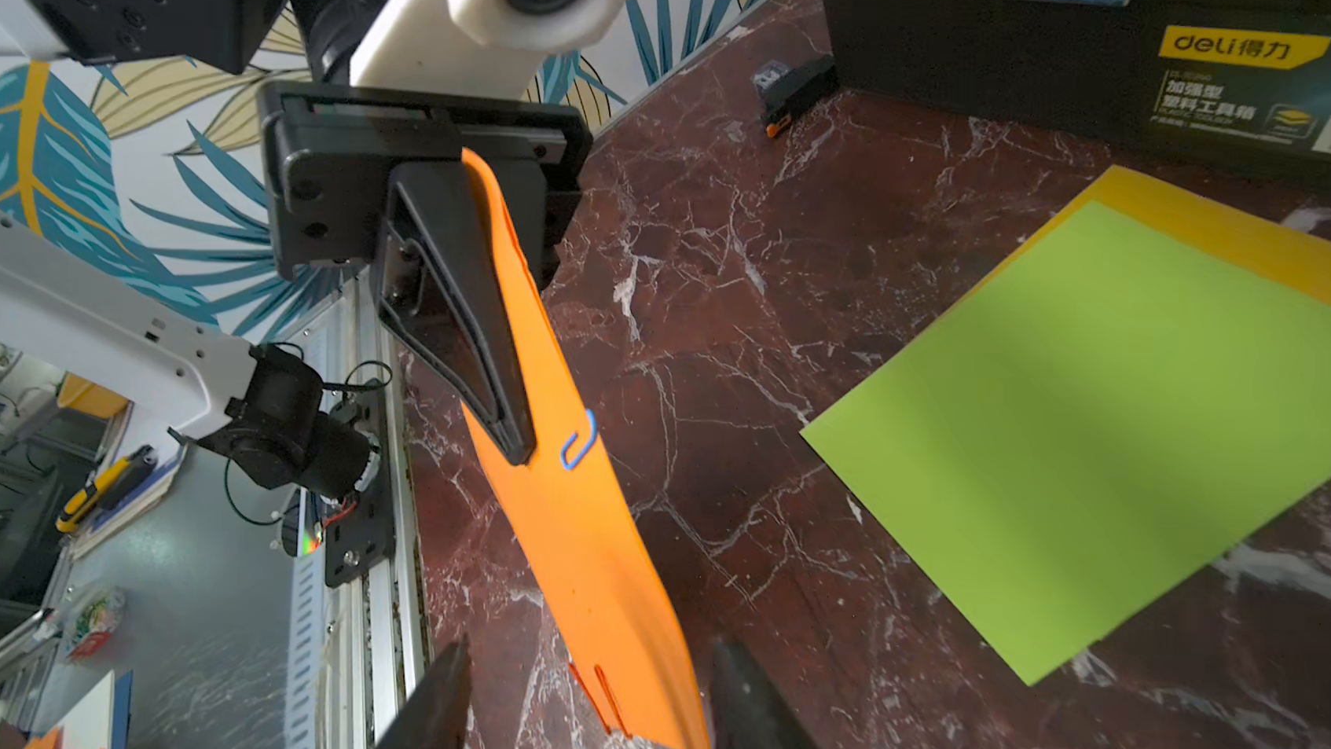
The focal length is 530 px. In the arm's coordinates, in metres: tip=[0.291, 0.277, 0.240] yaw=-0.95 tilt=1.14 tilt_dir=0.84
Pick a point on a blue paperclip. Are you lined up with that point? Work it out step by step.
Blue paperclip: at (578, 443)
Where the gripper would land if it went straight down: (652, 690)
Error right in the image ≈ -0.004 m
Error up in the image ≈ 0.044 m
Image right, in the arm's axes = (cos(yaw), sin(yaw)) = (cos(-0.95), sin(-0.95)) = (0.582, -0.813)
Image up, in the arm's axes = (-sin(yaw), cos(yaw)) = (0.813, 0.582)
Move = error right × image right + error up × image up = -0.004 × (0.582, -0.813) + 0.044 × (0.813, 0.582) = (0.033, 0.029) m
Goal = tip + move = (0.291, 0.277) + (0.033, 0.029) = (0.324, 0.306) m
Distance to move = √(0.033² + 0.029²) = 0.044 m
Lined up (within 0.02 m)? 0.044 ≥ 0.02, so no
